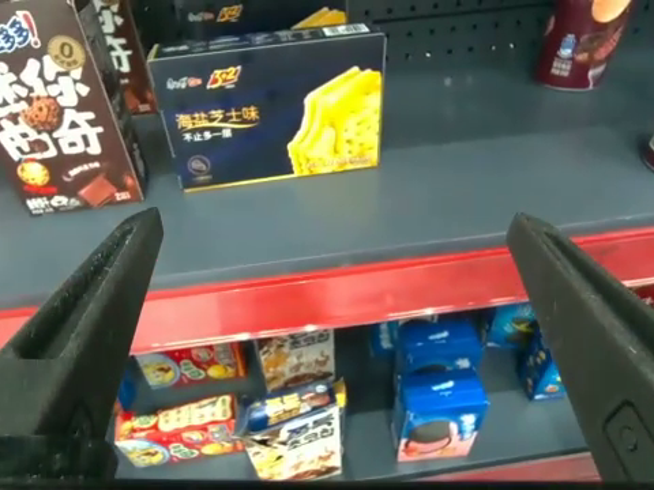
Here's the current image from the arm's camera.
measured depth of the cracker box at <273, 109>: 0.317 metres.
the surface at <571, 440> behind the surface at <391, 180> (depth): 0.267 metres.
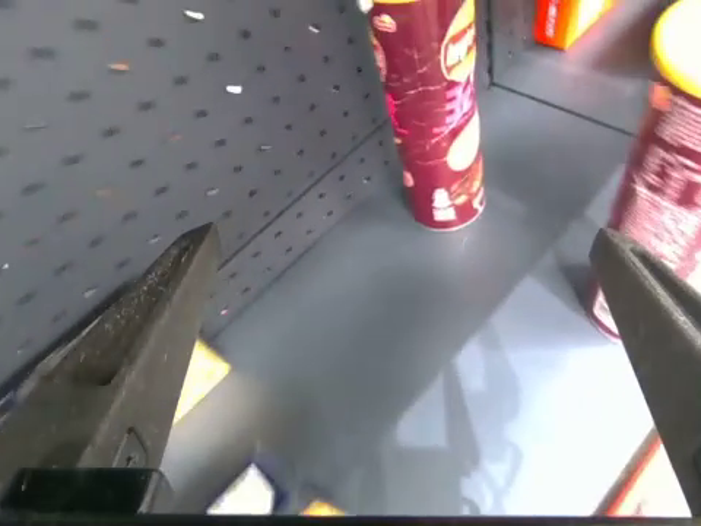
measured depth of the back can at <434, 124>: 0.307 metres.
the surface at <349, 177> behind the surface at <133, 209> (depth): 0.116 metres.
